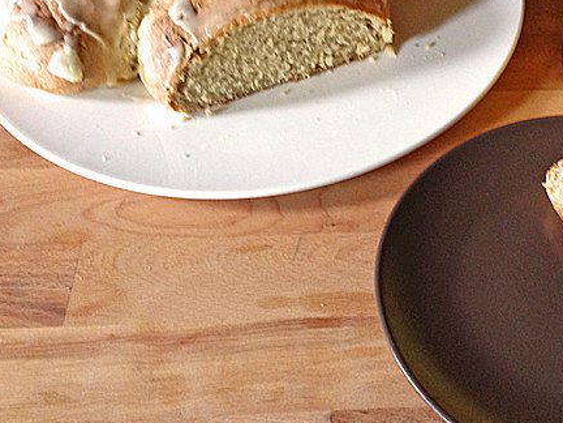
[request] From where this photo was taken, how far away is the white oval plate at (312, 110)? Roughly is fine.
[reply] The camera is 26in from the white oval plate at (312, 110).
